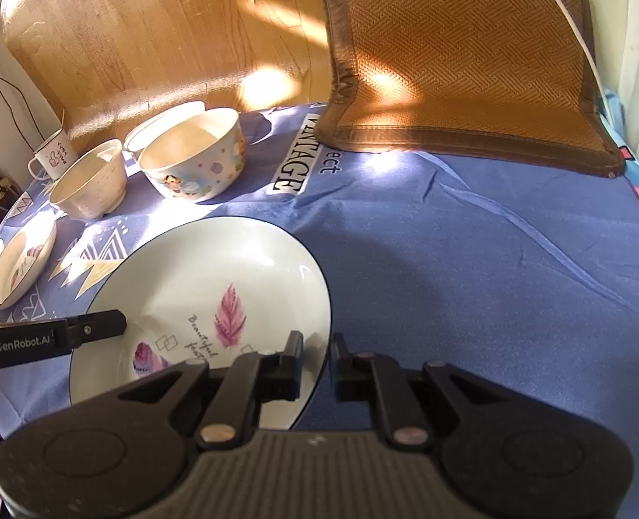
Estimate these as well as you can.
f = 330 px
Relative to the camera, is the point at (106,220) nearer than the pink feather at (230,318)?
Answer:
no
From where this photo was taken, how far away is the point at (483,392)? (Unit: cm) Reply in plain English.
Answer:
Depth: 6.9 cm.
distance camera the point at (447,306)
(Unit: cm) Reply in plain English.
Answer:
Close to 20.0 cm.
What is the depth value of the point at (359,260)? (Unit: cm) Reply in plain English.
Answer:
23.5 cm.
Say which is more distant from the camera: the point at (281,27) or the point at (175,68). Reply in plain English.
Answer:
The farther one is the point at (175,68).
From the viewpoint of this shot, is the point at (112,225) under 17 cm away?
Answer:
no
